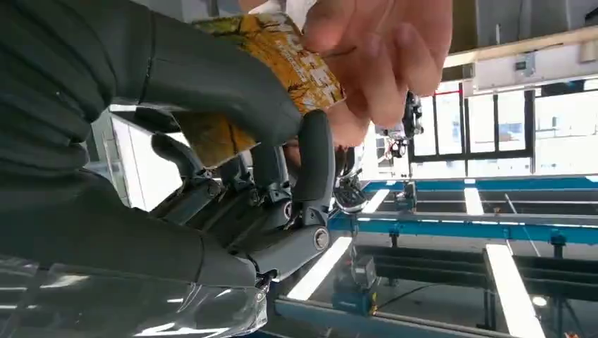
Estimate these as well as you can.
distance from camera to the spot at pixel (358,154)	2.00 metres.
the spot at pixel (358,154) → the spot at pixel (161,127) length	1.21 metres.
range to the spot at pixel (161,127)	1.30 metres.
